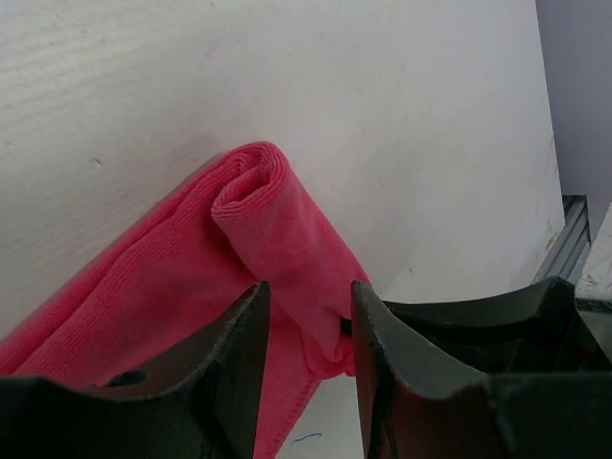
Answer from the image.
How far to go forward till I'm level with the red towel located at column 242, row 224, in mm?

35mm

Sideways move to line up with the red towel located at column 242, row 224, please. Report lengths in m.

left 0.030m

